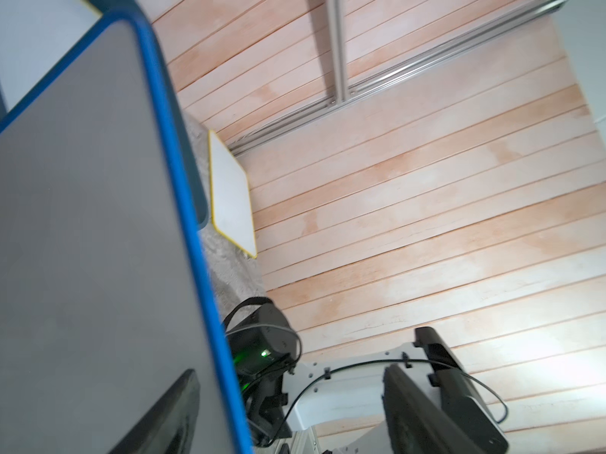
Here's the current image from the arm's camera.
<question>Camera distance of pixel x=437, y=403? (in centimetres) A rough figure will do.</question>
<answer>28</answer>
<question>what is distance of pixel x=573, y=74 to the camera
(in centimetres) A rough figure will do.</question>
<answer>68</answer>
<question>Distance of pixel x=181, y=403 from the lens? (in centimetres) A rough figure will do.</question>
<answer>8</answer>
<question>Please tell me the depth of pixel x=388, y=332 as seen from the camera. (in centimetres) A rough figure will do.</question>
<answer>73</answer>
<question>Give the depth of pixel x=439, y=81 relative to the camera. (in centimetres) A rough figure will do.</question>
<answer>74</answer>
